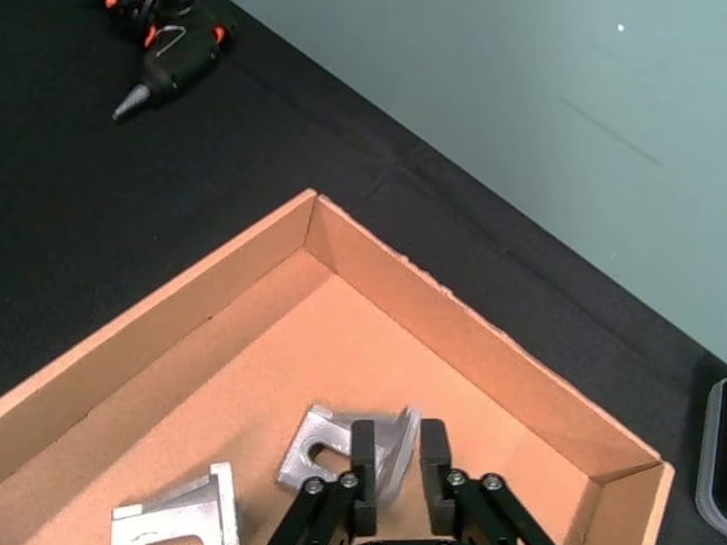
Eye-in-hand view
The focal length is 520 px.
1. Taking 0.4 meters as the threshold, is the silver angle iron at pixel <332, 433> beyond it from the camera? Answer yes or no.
No
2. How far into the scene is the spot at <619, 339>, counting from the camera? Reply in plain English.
About 0.302 meters from the camera.
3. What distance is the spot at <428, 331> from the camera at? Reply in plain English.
Somewhere near 0.253 meters.
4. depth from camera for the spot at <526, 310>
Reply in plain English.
The camera is 0.296 meters from the spot at <526, 310>.
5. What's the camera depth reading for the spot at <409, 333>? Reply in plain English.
0.261 meters or so.
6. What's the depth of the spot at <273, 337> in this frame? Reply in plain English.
0.239 meters from the camera.
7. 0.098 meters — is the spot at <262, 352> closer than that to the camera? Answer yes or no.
No
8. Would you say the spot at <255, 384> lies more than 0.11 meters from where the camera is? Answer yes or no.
Yes
